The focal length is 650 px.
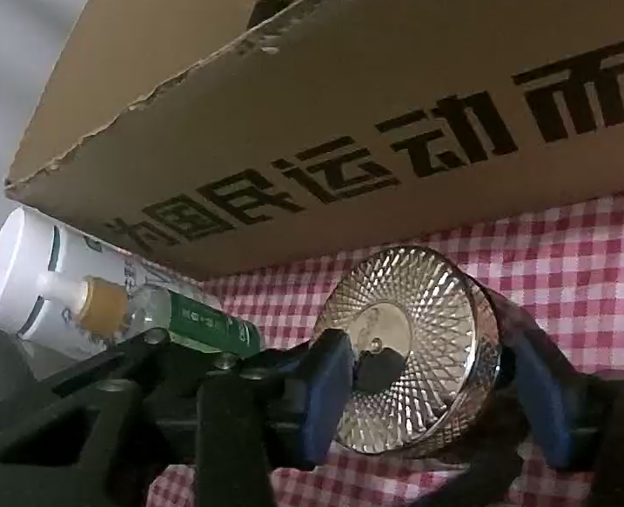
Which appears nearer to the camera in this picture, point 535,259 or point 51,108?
point 535,259

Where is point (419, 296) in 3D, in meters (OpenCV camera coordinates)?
(0.025, 0.010, 0.149)

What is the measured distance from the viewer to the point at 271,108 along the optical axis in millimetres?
170

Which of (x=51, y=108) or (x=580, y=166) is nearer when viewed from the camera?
(x=580, y=166)

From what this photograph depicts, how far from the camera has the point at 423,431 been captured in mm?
136

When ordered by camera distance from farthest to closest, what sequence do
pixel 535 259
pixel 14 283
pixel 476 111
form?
pixel 14 283 → pixel 535 259 → pixel 476 111

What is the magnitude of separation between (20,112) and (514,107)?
132.9 centimetres

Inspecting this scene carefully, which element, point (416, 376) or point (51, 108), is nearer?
point (416, 376)

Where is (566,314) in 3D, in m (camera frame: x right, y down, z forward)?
(0.075, 0.019, 0.184)

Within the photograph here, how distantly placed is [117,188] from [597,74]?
17.7 centimetres

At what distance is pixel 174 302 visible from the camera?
0.262m

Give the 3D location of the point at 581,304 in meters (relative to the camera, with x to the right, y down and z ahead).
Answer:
(0.079, 0.016, 0.181)

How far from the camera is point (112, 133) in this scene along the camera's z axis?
0.201m

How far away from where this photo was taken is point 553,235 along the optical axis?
198mm

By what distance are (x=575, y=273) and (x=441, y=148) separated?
58 mm

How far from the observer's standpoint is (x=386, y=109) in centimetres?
16.2

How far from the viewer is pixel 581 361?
0.174 metres

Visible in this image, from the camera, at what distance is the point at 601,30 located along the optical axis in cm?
11.8

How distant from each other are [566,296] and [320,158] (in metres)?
0.085

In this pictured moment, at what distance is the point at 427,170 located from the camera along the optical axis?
0.625ft

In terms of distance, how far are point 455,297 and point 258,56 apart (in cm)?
7.2

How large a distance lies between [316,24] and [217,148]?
2.85 inches

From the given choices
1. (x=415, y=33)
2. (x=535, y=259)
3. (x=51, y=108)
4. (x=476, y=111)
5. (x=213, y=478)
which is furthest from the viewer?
(x=51, y=108)
